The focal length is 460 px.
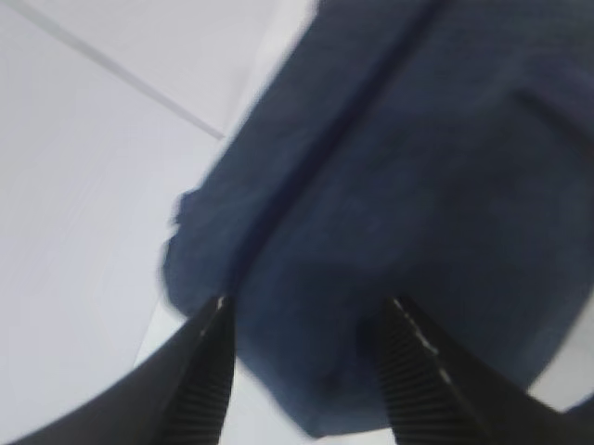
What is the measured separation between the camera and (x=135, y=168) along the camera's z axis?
0.491 metres

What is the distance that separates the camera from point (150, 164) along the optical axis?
0.503 m

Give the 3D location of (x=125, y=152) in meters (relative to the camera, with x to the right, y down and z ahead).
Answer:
(-0.178, -0.057, 0.479)

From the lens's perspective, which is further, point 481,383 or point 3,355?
point 3,355

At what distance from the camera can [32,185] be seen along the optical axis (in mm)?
426

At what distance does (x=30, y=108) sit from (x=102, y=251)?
15.9 centimetres

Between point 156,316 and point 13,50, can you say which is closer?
point 13,50

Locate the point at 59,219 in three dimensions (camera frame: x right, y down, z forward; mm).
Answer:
(-231, 12, 450)

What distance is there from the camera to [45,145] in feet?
1.393

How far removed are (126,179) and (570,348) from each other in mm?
420

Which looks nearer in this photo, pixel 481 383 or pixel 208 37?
pixel 481 383

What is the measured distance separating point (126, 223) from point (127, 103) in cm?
12.9

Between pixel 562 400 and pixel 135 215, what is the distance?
0.422m

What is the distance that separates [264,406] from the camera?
39.9 centimetres

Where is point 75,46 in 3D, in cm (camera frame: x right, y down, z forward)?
(-20.2, -14.7, 42.1)

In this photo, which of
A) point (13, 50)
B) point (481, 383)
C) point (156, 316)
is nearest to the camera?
point (481, 383)

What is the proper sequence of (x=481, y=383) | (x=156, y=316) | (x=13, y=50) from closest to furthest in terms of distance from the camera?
(x=481, y=383)
(x=13, y=50)
(x=156, y=316)

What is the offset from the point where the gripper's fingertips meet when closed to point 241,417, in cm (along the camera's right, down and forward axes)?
(-5.2, 15.3, 29.2)

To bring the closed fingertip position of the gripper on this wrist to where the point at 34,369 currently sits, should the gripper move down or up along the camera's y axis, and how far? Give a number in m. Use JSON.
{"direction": "down", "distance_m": 0.128}

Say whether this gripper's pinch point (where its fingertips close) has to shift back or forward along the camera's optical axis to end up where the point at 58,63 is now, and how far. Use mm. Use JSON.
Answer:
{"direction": "forward", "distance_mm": 295}

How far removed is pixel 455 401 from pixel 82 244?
46.9 cm

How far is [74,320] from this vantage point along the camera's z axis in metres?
0.482

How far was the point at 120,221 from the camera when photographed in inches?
19.46

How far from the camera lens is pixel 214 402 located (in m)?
0.098

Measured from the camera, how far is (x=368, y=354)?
12.3 centimetres

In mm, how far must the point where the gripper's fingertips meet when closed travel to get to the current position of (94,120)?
403

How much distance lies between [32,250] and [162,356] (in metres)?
0.420
